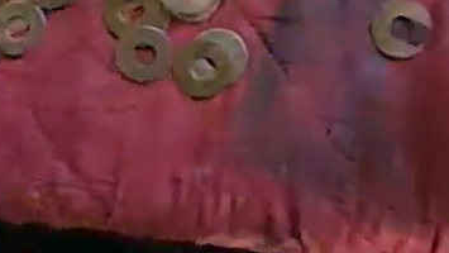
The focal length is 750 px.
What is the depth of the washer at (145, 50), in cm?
32.6
